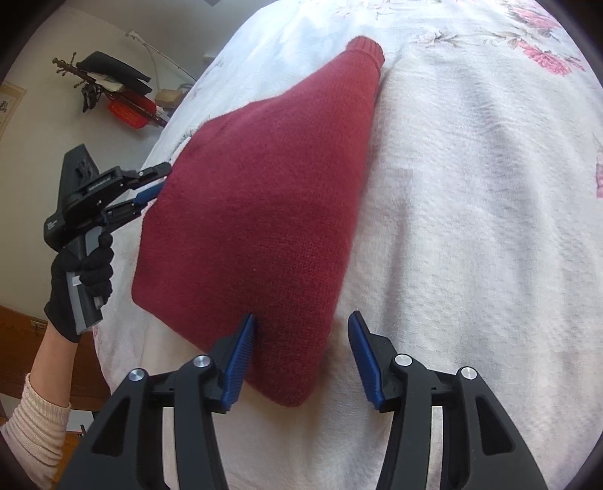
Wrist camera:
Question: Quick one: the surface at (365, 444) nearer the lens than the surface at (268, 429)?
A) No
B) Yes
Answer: B)

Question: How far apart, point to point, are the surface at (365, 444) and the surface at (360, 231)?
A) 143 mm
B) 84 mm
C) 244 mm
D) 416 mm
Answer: A)

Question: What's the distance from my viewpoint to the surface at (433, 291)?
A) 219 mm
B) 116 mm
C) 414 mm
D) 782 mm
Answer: B)

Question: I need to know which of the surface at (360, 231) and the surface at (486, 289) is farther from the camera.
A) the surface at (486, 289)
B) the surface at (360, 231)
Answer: B)

